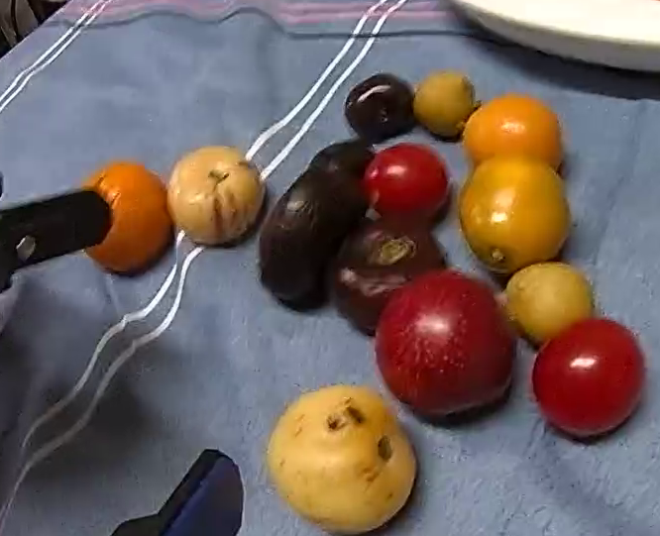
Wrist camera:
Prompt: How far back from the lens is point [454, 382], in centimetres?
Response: Looks like 15.2 cm.

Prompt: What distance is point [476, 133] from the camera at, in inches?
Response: Looks like 8.5 in.

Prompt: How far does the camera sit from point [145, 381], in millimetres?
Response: 214 mm, roughly.

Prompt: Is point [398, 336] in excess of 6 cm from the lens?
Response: yes

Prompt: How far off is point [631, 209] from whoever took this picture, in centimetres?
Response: Its depth is about 19.7 cm.

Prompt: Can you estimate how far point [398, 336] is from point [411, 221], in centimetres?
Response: Estimated: 6.1 cm.

